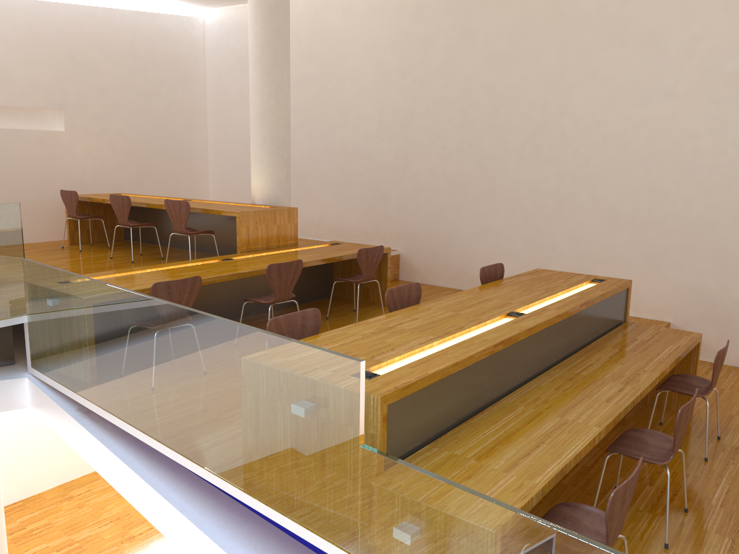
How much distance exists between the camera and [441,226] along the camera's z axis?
7485 millimetres

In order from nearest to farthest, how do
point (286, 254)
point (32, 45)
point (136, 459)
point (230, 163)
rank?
point (136, 459)
point (286, 254)
point (32, 45)
point (230, 163)

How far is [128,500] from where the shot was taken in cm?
357

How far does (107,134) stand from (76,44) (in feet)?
3.80

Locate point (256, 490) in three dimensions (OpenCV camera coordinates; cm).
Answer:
(-49, 94, 280)

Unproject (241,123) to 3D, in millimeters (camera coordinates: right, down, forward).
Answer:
(-1870, -2239, 9344)

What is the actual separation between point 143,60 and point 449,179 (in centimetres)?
470

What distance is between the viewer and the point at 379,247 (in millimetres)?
5845

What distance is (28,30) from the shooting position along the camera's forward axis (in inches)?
300

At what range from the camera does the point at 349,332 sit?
129 inches

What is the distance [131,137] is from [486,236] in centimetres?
513

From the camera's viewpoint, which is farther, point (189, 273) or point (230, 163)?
point (230, 163)

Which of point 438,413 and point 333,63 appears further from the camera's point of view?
point 333,63

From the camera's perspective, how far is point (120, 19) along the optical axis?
851cm

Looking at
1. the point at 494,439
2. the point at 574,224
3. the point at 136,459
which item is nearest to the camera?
the point at 494,439

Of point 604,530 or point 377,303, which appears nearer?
point 604,530

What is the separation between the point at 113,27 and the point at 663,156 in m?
6.96

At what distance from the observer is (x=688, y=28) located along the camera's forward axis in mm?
5646

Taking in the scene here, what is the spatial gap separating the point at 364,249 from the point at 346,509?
11.3 feet

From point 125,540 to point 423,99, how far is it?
20.3 feet

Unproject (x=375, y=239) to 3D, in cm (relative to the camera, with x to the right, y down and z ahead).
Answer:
(8, -47, 811)

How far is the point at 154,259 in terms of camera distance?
6.88 meters

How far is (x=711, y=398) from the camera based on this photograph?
4972mm
